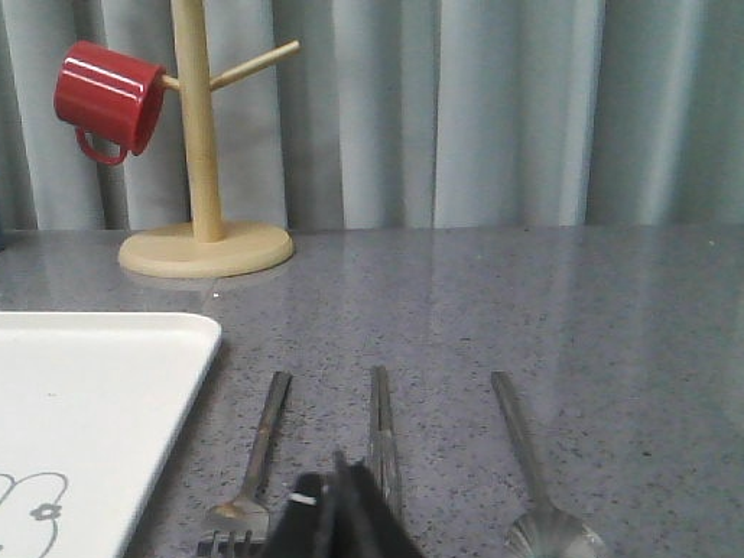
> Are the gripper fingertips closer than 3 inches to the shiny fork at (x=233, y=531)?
no
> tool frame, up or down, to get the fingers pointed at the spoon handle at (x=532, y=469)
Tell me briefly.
The gripper should go down.
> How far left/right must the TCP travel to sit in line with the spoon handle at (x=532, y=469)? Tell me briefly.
It's 3.3 inches to the right.
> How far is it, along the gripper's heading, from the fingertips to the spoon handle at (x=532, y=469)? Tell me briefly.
6.4 inches more.
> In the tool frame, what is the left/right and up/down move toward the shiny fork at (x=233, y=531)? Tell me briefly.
It's 1.5 inches to the left and 3.6 inches down.
